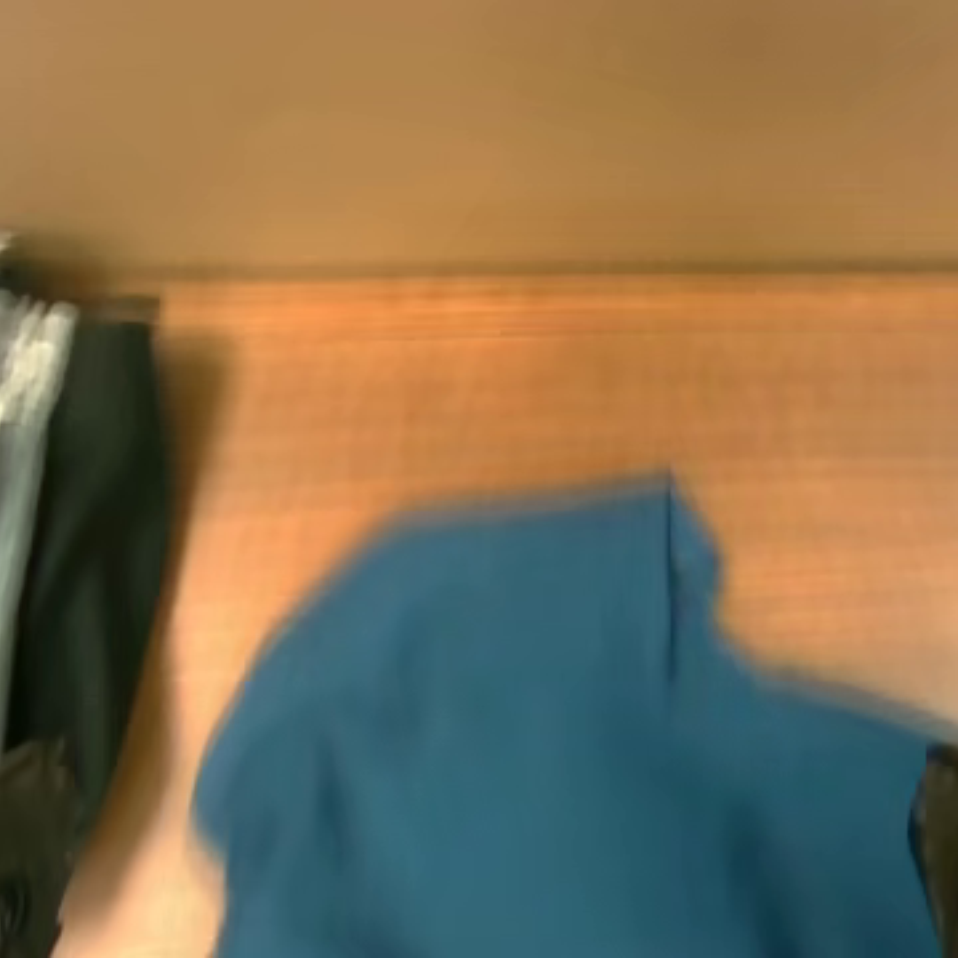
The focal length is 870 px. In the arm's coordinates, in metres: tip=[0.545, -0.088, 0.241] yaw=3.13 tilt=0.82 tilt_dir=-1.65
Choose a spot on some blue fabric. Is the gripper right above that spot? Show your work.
Blue fabric: at (514, 781)
Spot straight below the gripper: (445, 802)
Gap right in the picture ≈ 0.026 m
Gap up in the picture ≈ 0.008 m
Picture right, in the arm's axes = (cos(yaw), sin(yaw)) = (cos(3.13), sin(3.13)) = (-1.000, 0.012)
Picture up, in the arm's axes = (-sin(yaw), cos(yaw)) = (-0.012, -1.000)
Move = gap right × picture right + gap up × picture up = 0.026 × (-1.000, 0.012) + 0.008 × (-0.012, -1.000) = (-0.026, -0.008) m
Target = tip + move = (0.545, -0.088) + (-0.026, -0.008) = (0.519, -0.096) m
Length of the move = √((-0.026)² + (-0.008)²) = 0.027 m
Lined up (within 0.02 m)? 0.027 ≥ 0.02, so no
